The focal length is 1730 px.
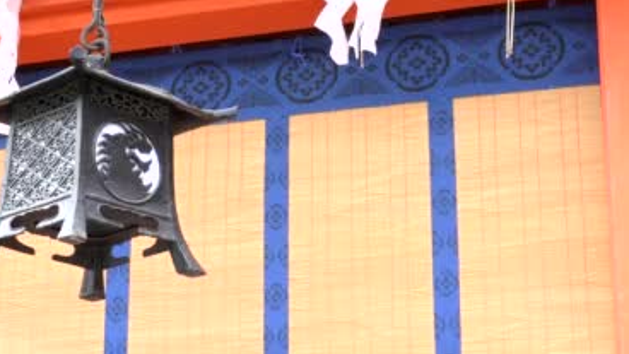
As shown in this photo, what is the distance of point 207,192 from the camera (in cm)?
489

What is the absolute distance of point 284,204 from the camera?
15.8 feet

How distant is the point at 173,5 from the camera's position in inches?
192

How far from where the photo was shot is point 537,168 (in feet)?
15.1

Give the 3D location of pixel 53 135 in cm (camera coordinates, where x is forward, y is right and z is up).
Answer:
(340, -51, 8)

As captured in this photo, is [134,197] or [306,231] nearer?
[134,197]

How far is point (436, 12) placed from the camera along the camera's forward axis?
486 cm

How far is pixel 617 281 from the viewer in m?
4.23

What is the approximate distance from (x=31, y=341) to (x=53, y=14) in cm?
94

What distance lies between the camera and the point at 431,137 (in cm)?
473

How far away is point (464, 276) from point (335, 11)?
2.55ft

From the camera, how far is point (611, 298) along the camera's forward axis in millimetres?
4439

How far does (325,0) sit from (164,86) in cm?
63

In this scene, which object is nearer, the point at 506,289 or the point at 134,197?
the point at 134,197

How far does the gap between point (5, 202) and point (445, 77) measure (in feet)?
5.68

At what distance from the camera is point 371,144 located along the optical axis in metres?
4.78

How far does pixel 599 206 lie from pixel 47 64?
1.74 metres

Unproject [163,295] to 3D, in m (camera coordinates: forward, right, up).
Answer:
(4.84, -0.42, -0.33)

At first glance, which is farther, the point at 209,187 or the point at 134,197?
the point at 209,187

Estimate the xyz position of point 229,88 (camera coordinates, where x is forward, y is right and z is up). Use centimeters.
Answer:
(499, -24, 26)

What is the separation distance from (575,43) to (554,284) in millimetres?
681
